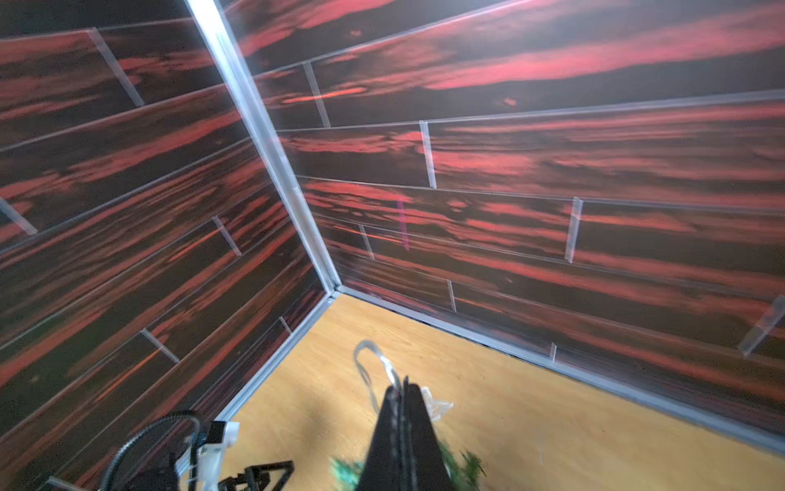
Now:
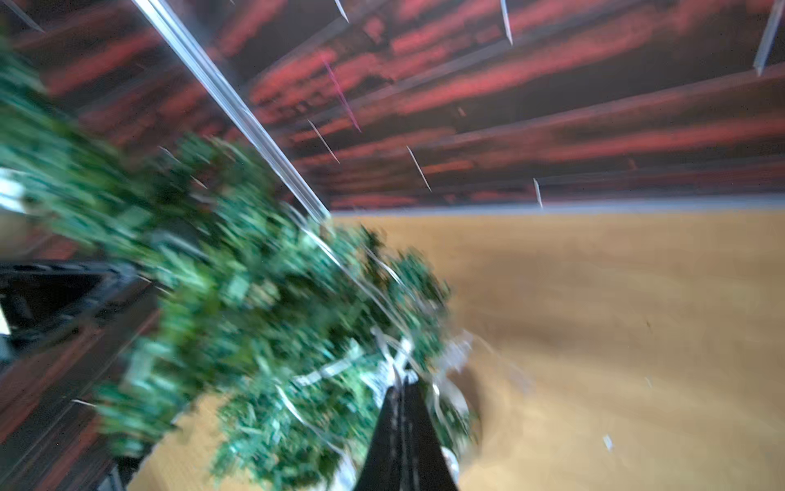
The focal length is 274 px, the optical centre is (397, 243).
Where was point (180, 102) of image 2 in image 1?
[238, 174]
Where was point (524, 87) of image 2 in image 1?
[568, 289]
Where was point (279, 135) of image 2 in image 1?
[322, 217]
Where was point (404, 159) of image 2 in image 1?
[441, 284]
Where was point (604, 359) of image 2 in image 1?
out of view
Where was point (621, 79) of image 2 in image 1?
[646, 317]
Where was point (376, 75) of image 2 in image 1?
[442, 227]
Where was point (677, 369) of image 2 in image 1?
out of view
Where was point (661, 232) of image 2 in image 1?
[655, 432]
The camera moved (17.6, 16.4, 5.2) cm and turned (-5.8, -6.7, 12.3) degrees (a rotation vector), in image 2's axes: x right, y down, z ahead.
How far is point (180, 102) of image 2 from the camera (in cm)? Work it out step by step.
In image 1: (238, 174)
Lens distortion: small, but non-square pixels can throw off triangulation
Depth ≈ 65.7 cm
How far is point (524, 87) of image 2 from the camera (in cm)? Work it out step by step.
In image 1: (568, 289)
Lens distortion: small, but non-square pixels can throw off triangulation
Depth ≈ 39.1 cm
